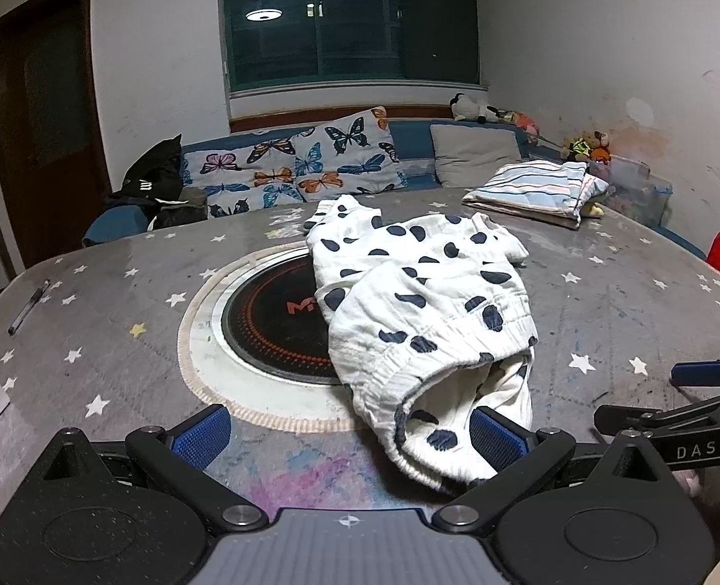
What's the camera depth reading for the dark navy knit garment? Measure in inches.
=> no dark navy knit garment in view
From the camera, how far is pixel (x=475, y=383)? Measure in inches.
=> 8.7 in
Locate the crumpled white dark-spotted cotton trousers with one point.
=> (x=423, y=306)
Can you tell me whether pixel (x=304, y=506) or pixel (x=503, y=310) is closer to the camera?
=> pixel (x=304, y=506)
